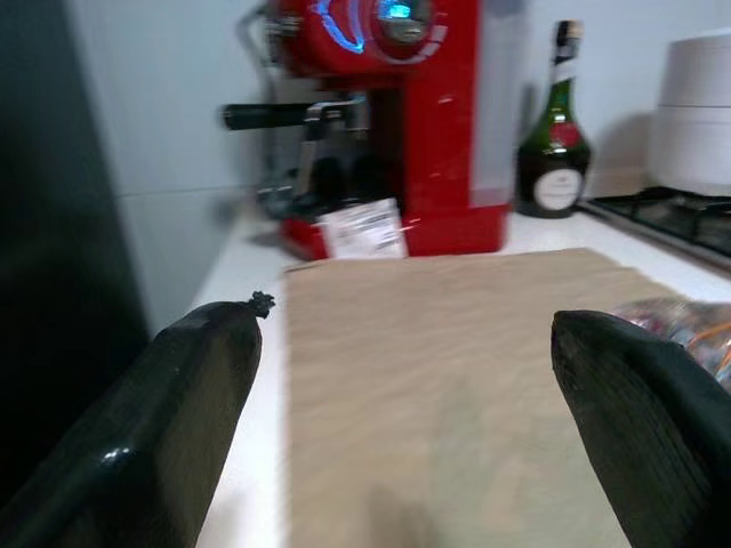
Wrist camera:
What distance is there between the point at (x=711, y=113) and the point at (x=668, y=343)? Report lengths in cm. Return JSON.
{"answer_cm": 56}
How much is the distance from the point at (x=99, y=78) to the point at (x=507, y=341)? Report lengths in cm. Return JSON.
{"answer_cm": 58}
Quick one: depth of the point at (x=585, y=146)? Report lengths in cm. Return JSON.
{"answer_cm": 59}
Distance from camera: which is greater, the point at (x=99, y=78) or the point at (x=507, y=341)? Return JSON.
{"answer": "point at (x=99, y=78)"}
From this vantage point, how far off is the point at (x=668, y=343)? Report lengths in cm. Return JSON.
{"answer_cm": 7}
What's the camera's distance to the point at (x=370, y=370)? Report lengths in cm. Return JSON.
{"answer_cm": 29}
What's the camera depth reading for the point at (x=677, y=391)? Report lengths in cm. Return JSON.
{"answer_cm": 6}
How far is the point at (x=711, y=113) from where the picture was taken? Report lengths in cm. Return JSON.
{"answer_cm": 49}
